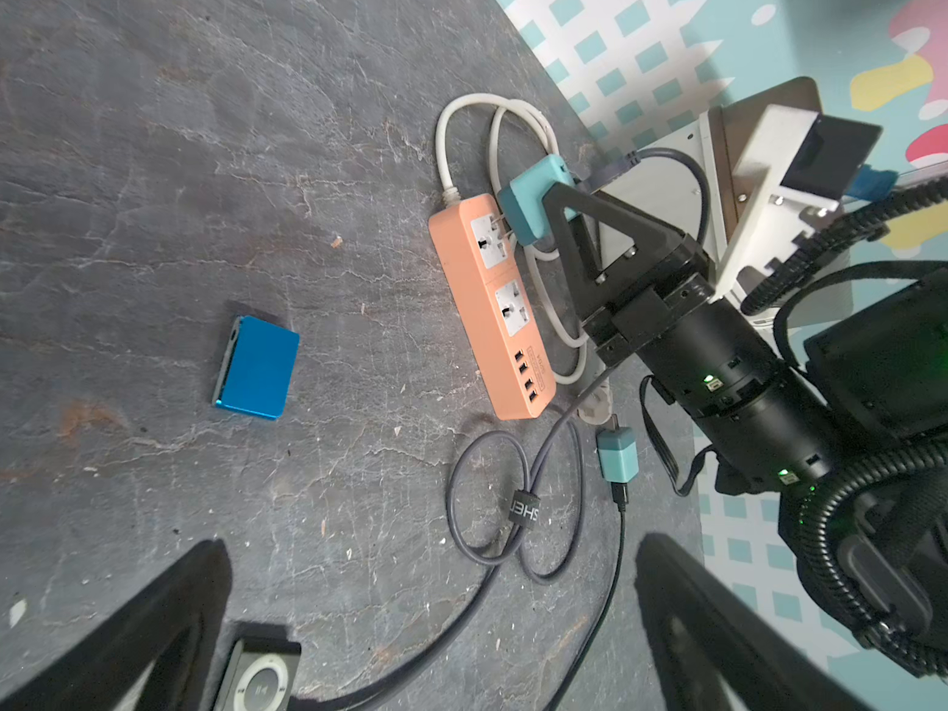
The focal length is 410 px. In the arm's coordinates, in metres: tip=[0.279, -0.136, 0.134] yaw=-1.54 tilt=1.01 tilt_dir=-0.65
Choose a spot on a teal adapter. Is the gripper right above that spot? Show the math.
Teal adapter: pixel (522, 199)
Where the gripper would land: (232, 512)
Error right in the image ≈ 0.141 m
Error up in the image ≈ 0.173 m
Image right, in the arm's axes = (cos(yaw), sin(yaw)) = (cos(-1.54), sin(-1.54)) = (0.031, -1.000)
Image up, in the arm's axes = (-sin(yaw), cos(yaw)) = (1.000, 0.031)
Move = error right × image right + error up × image up = 0.141 × (0.031, -1.000) + 0.173 × (1.000, 0.031) = (0.177, -0.136) m
Goal = tip + move = (0.279, -0.136) + (0.177, -0.136) = (0.456, -0.272) m
Length of the move = √(0.177² + (-0.136)²) = 0.223 m
Lined up (within 0.02 m)? 0.223 ≥ 0.02, so no
